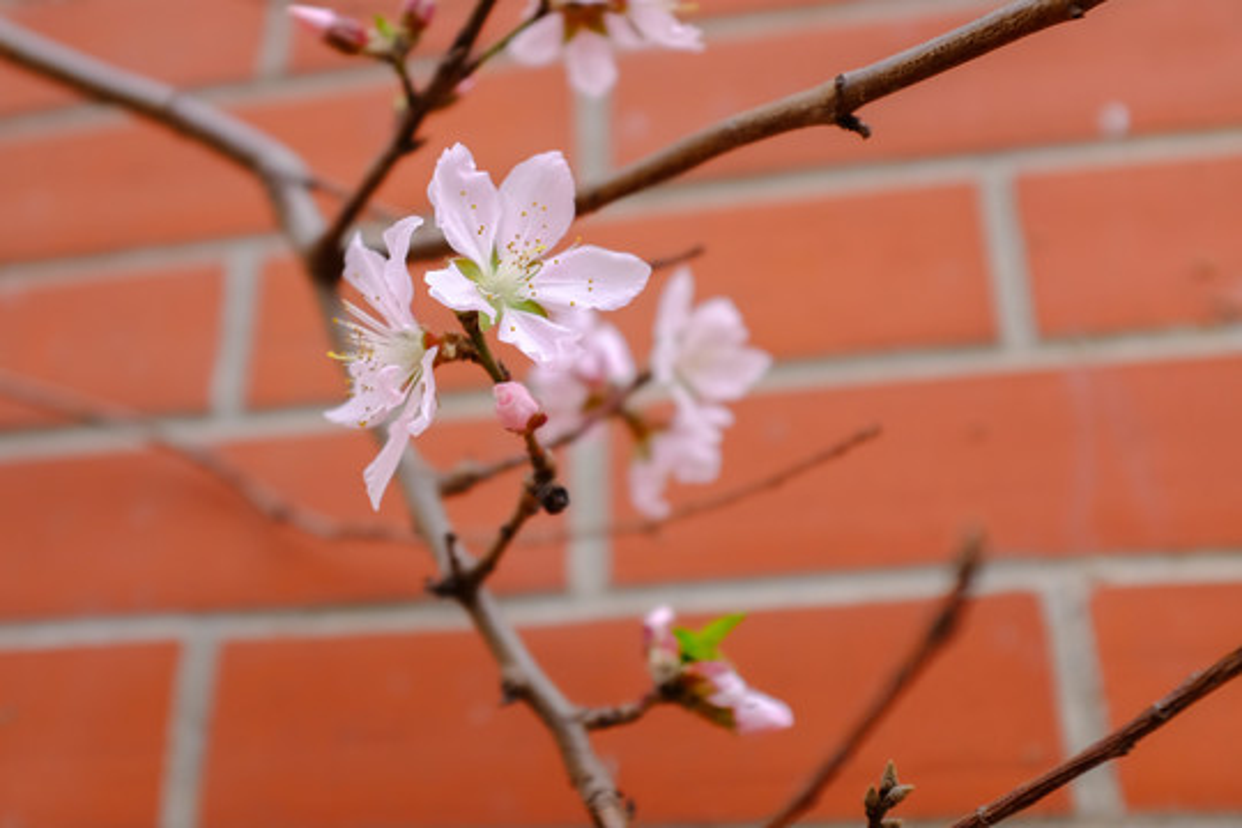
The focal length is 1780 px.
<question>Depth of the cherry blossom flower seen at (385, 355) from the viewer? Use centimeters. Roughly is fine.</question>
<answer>29 centimeters.</answer>
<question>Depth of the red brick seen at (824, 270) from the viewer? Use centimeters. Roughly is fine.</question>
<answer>49 centimeters.</answer>
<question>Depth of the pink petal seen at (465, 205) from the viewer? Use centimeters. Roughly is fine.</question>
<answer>28 centimeters.</answer>
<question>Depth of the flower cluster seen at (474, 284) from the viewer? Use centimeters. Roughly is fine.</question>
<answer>27 centimeters.</answer>
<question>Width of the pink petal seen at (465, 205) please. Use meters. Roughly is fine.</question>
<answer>0.01 meters.</answer>
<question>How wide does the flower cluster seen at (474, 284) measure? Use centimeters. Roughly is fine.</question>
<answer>5 centimeters.</answer>
